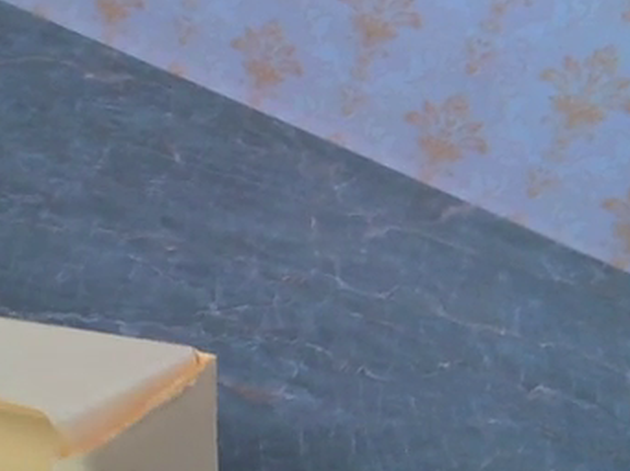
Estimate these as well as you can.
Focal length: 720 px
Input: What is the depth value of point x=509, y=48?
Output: 47.3 cm.
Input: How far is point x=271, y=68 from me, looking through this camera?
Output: 54.5 cm.
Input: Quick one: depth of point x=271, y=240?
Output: 42.9 cm.
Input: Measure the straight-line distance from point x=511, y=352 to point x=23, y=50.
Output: 41.0 cm.
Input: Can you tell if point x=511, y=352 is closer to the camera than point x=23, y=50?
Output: Yes.
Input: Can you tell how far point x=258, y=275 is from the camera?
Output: 39.9 cm.
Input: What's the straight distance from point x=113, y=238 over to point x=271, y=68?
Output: 21.3 cm.
